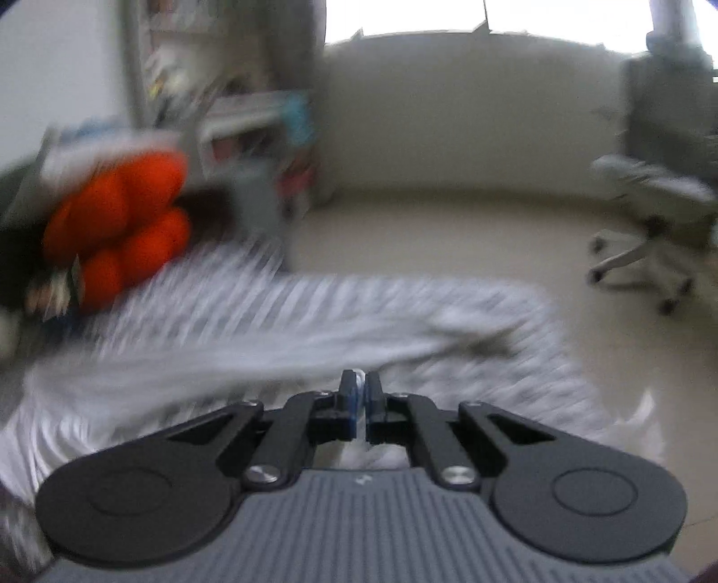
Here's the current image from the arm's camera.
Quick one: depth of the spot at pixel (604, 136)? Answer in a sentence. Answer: The spot at pixel (604, 136) sits about 145.1cm away.
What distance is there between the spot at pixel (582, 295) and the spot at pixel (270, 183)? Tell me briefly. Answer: Around 108.5cm, point to point.
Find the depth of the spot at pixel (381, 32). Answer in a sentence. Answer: It's 153.3cm away.
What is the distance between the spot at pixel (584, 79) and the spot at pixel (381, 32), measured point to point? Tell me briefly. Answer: 126.1cm
